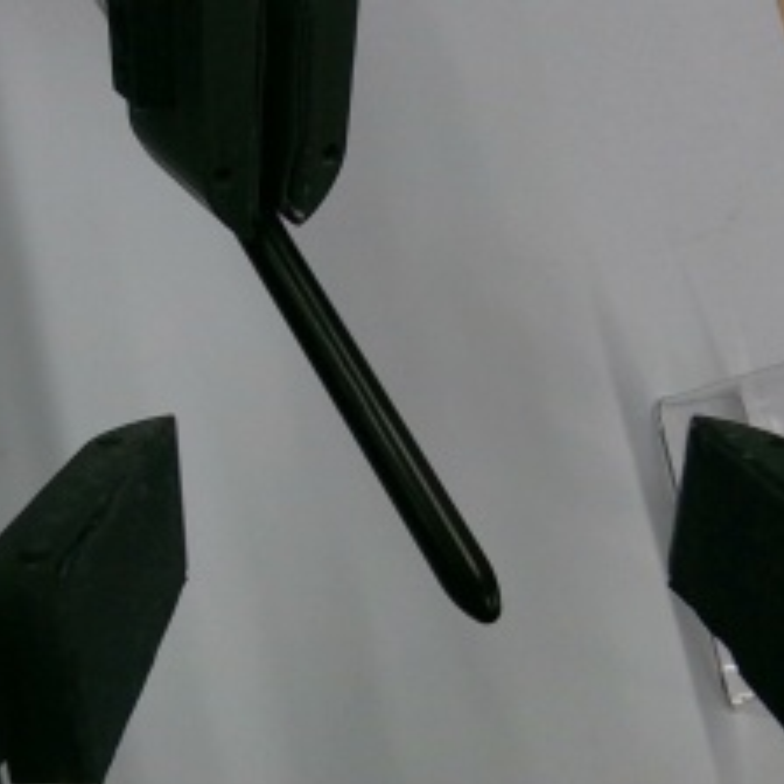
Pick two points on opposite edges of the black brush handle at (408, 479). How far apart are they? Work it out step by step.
Physical span ≈ 6.6 cm
Edge pixels: (257, 228), (492, 618)
Apparent span = √((492 - 257)² + (618 - 228)²) = 455 px
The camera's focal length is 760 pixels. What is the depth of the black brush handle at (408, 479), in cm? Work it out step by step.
Distance = focal length · physical span / apparent span = 760 · 6.6 / 455 = 11.0 cm
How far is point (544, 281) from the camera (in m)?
0.299
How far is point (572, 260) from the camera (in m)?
0.308
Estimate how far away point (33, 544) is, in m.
0.067
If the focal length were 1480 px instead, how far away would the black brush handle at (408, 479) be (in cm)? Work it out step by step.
Distance = focal length · physical span / apparent span = 1480 · 6.6 / 455 = 21.5 cm
